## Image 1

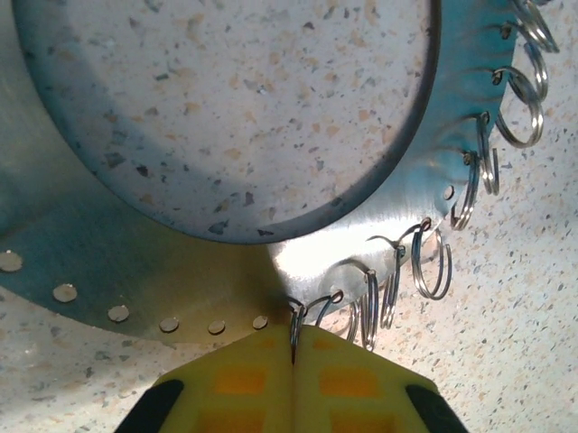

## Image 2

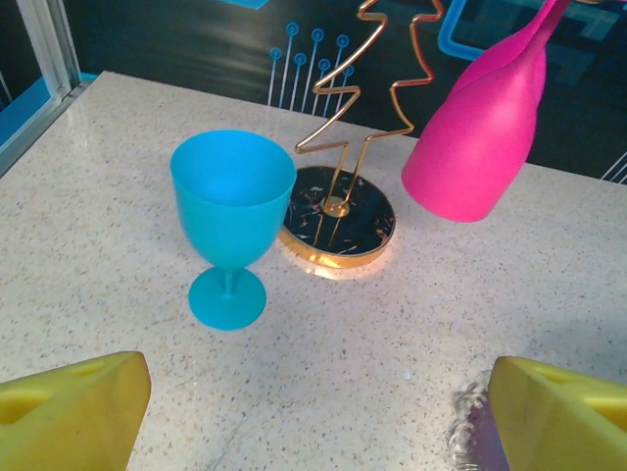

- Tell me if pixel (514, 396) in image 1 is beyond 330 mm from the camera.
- No
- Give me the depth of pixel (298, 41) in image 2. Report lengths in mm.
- 552 mm
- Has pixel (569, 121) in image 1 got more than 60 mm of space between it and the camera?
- Yes
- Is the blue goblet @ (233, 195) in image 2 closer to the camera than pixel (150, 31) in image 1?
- No
